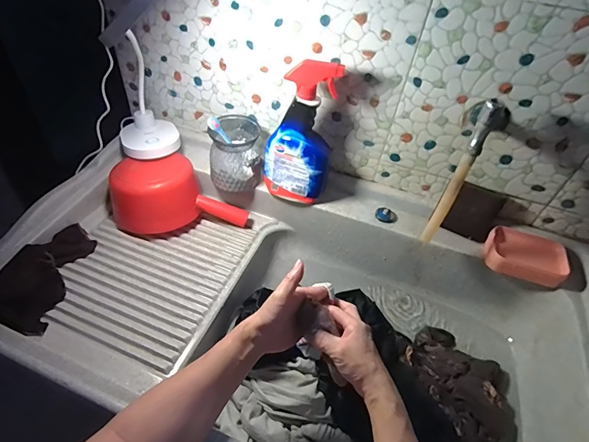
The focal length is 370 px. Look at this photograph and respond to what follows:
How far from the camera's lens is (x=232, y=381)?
474mm

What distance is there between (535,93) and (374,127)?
24.4cm

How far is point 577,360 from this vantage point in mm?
608

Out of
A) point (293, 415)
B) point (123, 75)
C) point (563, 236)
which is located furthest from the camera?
point (123, 75)

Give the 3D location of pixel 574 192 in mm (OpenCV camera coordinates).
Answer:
(473, -49, 671)

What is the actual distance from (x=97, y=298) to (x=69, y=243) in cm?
13.4

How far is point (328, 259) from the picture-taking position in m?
0.854

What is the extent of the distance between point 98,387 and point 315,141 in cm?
52.2

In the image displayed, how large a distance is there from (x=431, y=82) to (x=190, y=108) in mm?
501

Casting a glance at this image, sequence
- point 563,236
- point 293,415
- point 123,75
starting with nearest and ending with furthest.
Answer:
point 293,415, point 563,236, point 123,75

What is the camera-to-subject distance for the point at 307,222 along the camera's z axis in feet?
2.638

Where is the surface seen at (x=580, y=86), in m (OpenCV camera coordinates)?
(0.404, -0.191, 0.561)

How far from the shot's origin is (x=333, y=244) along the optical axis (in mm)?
825

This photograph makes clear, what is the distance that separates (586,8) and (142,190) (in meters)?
0.710

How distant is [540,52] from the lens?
549mm

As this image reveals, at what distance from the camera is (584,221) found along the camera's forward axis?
0.701 meters

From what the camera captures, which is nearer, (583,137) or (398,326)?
(583,137)

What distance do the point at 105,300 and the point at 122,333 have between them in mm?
77

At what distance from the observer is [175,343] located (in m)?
0.582

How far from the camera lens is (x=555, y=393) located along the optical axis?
62.6 cm

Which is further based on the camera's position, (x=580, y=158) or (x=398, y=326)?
(x=398, y=326)

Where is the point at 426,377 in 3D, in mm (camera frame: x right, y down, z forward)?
(230, 274, 674)

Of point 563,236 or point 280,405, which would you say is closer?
point 280,405
